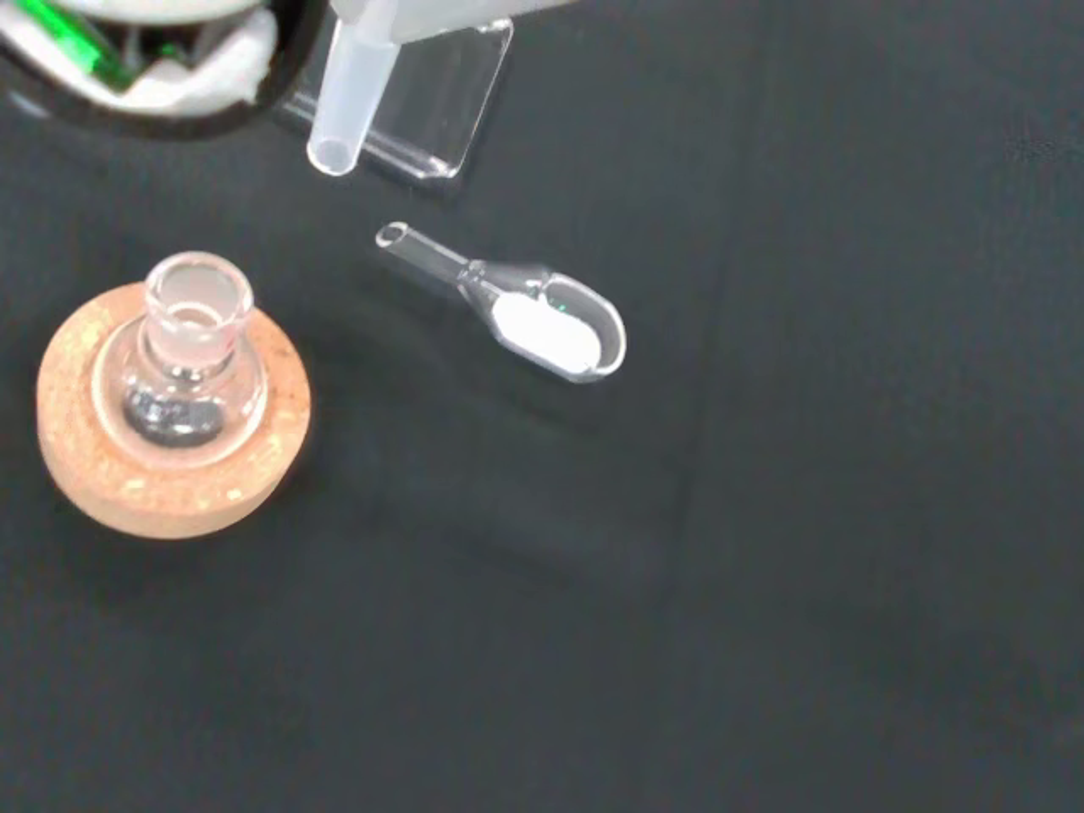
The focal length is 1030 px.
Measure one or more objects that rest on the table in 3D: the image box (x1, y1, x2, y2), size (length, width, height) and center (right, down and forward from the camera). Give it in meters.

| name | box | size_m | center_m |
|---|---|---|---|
| glass weighing funnel | [376, 222, 627, 383] | [0.105, 0.030, 0.023] | [-0.015, -0.041, 0.406] |

